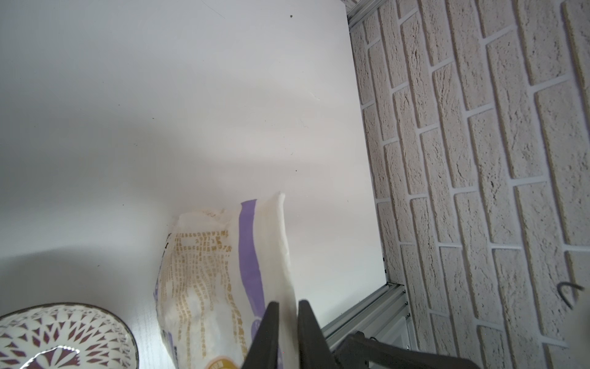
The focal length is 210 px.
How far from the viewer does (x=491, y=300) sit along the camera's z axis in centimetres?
41.9

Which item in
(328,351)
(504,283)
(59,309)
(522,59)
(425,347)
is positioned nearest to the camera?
(328,351)

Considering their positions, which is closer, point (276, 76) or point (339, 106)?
point (276, 76)

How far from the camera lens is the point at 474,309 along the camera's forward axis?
1.447 feet

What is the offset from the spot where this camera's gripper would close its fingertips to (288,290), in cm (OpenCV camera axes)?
(-0.2, -0.5, 0.3)

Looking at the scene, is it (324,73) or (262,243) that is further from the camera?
(324,73)

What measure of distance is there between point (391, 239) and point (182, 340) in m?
0.548

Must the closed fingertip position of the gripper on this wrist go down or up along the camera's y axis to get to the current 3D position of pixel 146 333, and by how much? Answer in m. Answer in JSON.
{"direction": "down", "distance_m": 0.092}

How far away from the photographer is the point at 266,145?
0.341m

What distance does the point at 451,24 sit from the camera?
440 millimetres

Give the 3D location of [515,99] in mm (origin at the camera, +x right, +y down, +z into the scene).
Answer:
(410, -152, 377)

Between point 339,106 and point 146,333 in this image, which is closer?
point 146,333

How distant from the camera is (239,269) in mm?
122

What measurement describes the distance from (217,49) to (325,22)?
32.6 cm

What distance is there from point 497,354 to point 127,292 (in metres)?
0.658

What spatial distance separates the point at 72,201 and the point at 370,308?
0.514 m

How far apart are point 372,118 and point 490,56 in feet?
0.826

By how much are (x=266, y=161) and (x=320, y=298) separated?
248mm

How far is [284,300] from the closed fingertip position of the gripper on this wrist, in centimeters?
0.5

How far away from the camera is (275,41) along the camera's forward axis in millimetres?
385

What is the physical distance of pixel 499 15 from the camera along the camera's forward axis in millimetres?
386

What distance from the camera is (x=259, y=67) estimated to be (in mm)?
354

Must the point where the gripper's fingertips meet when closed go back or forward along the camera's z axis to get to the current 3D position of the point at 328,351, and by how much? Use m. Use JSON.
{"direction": "back", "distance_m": 0.031}

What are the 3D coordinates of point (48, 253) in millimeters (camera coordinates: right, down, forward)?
(-214, 53, 181)

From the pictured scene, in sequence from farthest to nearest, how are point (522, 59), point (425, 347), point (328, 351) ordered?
point (425, 347) > point (522, 59) > point (328, 351)

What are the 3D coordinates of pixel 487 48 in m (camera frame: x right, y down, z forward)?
(0.381, -0.254, 0.401)

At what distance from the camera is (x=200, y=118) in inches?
10.99
